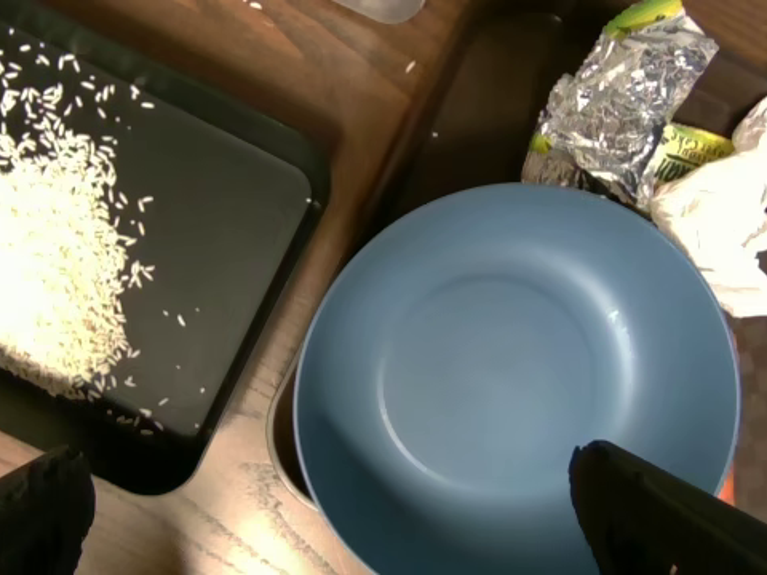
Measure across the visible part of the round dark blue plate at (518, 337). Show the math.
Physical span: about 19.7 cm
Opposite edges: (298, 378), (737, 378)
Apparent span = 737 - 298 = 439 px
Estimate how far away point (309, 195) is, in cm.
27.2
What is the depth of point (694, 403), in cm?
24.4
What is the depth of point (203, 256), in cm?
27.4
